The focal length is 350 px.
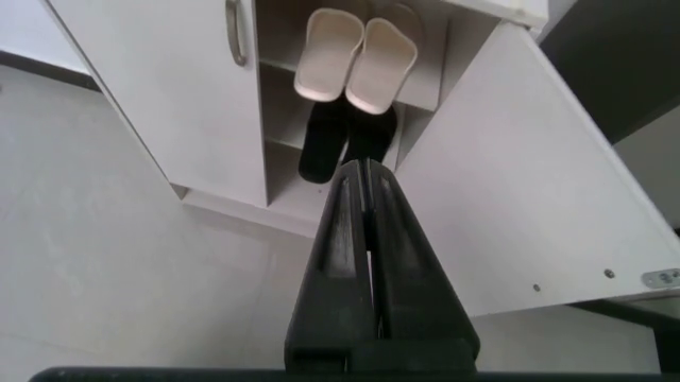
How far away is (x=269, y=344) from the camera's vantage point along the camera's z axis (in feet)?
2.657

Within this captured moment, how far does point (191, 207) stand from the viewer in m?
0.917

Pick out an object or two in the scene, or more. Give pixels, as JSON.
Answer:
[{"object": "open door", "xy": [521, 180]}]
